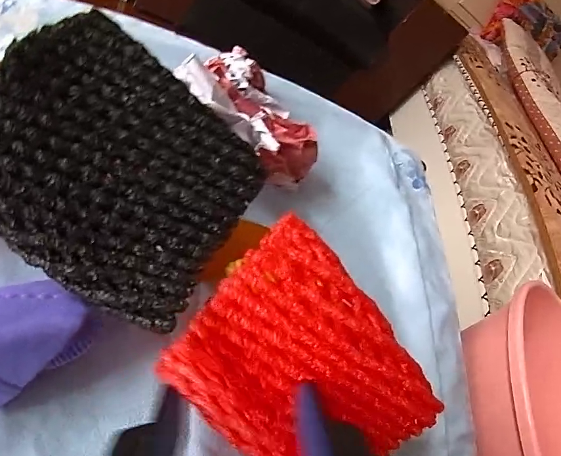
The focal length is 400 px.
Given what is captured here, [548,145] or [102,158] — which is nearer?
[102,158]

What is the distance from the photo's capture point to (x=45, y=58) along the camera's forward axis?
10.2cm

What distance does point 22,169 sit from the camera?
95 mm

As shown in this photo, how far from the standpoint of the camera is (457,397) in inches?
8.29

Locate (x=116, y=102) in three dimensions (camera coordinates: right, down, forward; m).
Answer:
(-0.051, -0.042, 0.118)

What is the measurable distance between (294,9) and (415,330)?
43.43 inches

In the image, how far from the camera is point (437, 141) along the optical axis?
108.2 centimetres

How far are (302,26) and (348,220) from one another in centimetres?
105.9

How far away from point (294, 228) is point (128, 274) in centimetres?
5.1

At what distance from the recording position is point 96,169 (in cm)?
11.0

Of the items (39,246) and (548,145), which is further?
(548,145)

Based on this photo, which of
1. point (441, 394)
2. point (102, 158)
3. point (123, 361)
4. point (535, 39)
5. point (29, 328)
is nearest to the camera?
point (29, 328)

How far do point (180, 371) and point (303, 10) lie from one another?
3.915 ft

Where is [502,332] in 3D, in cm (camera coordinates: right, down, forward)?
(16.8, 7.1, 26.3)

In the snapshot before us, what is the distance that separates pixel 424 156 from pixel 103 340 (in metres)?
1.12

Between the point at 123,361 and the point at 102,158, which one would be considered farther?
the point at 123,361

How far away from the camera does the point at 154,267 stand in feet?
0.38

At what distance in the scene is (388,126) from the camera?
1.39 meters

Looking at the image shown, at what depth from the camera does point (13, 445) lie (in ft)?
0.31

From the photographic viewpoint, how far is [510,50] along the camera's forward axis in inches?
48.69

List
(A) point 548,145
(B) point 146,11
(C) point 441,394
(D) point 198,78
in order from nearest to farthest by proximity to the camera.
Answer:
(D) point 198,78, (C) point 441,394, (A) point 548,145, (B) point 146,11

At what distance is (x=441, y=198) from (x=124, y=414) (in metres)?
0.99

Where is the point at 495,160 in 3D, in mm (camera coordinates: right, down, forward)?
(508, -174, 853)
